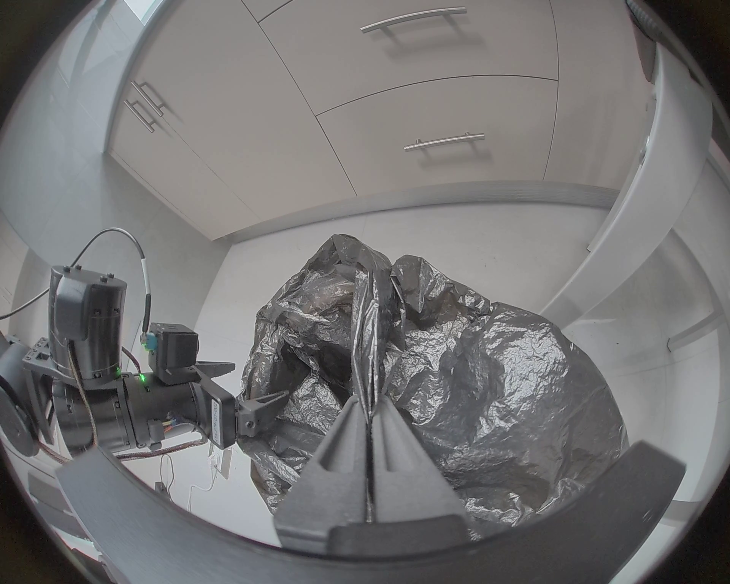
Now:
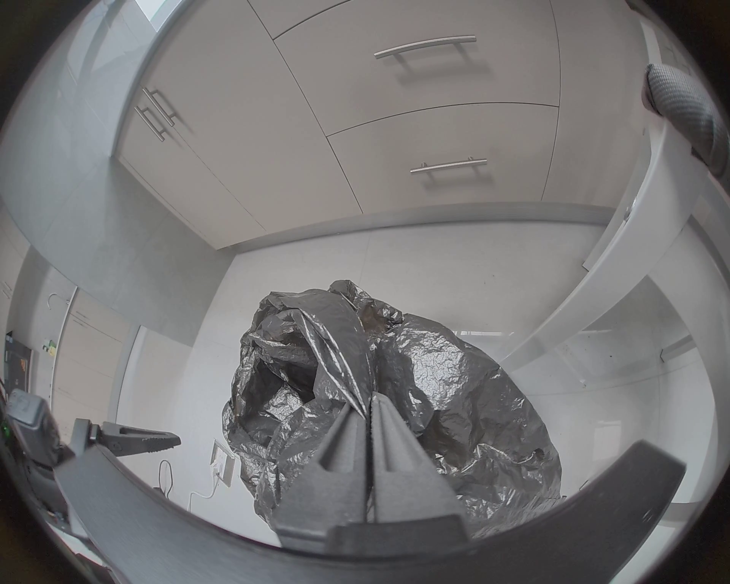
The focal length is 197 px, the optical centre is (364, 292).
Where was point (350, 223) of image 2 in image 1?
[345, 207]
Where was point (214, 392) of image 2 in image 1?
hidden
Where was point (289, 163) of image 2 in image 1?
[279, 146]
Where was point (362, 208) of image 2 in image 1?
[356, 190]
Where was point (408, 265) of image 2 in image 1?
[405, 248]
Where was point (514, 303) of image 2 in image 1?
[516, 285]
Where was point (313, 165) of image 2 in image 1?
[303, 146]
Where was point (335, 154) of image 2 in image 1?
[326, 134]
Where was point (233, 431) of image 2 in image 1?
moved
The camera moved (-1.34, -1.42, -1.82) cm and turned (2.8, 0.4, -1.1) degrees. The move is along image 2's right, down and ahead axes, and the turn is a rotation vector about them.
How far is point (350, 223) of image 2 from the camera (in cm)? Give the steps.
Match in image 1: (345, 207)
Lens distortion: small
Corrected for the turn = (345, 207) rotated by (-2.8, -0.4, 1.1) degrees = (346, 218)
Shift in y = 218 - 223 = -5 px, too small to triangulate
Depth by eye ≈ 63.5 cm
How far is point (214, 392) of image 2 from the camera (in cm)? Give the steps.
Match in image 1: hidden, so can't triangulate
Depth by eye ≈ 54.1 cm
